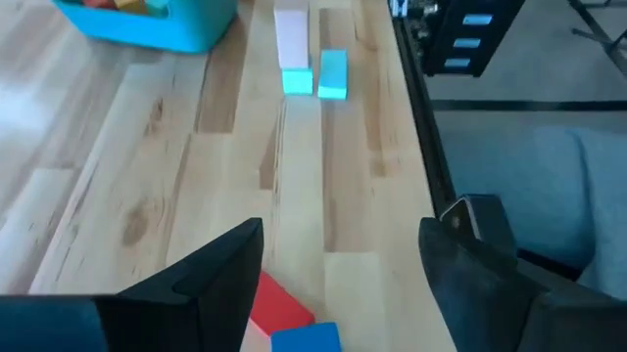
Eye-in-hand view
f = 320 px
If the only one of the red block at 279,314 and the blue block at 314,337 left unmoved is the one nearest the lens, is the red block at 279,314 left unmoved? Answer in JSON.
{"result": "no"}
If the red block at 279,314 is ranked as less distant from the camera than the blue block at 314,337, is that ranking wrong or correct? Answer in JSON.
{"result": "wrong"}
